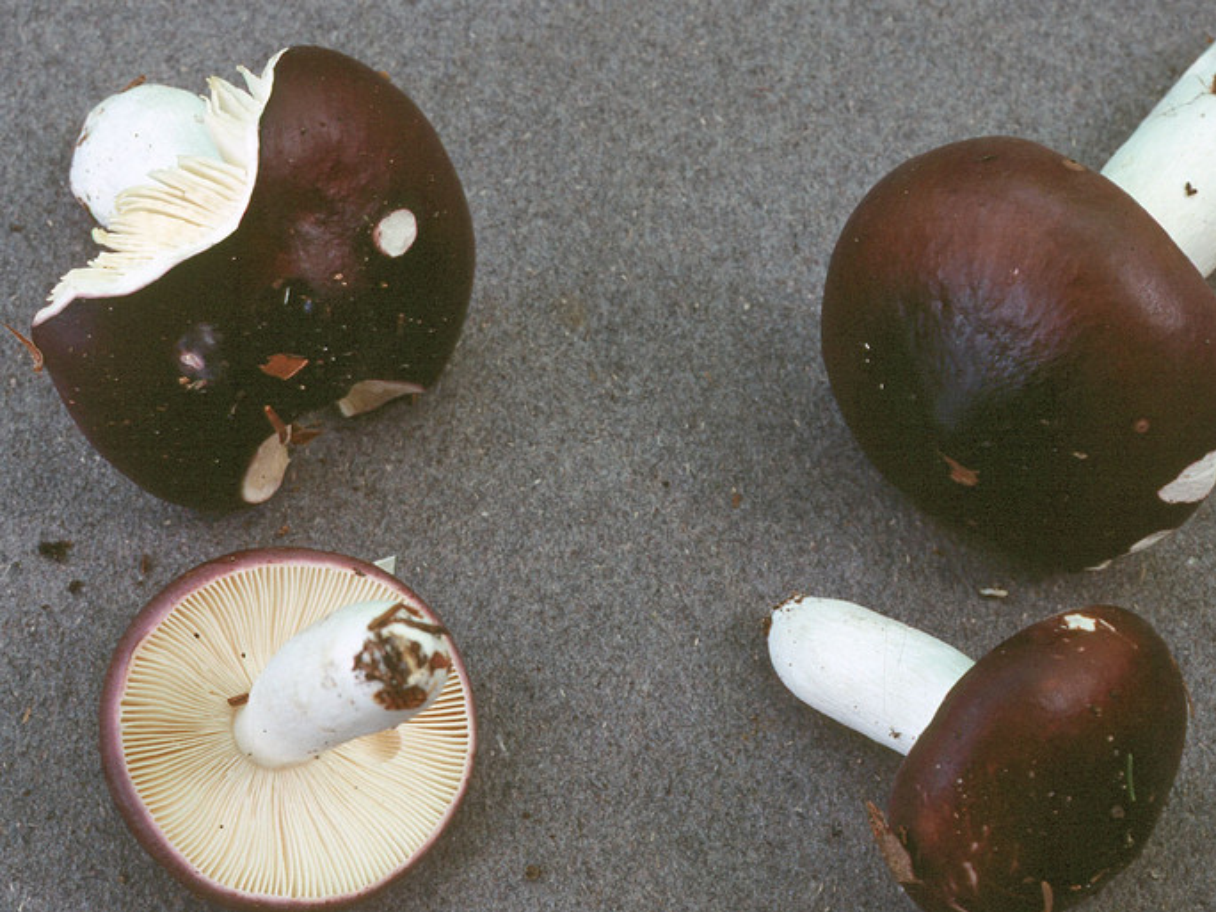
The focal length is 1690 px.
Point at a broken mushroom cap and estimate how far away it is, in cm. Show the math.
Location: (256, 271)
Opposite edges: (100, 452), (406, 96)
Span in pixels = √((406 - 100)² + (452 - 96)²) = 469 px
Real span ≈ 9.0 cm
Depth = focal length · real span / span in pixels = 1690 · 9.0 / 469 = 32.4 cm
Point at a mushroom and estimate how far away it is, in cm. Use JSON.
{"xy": [1062, 313], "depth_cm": 32.1}
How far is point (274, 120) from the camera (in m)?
0.317
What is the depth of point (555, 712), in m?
0.379
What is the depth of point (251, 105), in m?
0.321
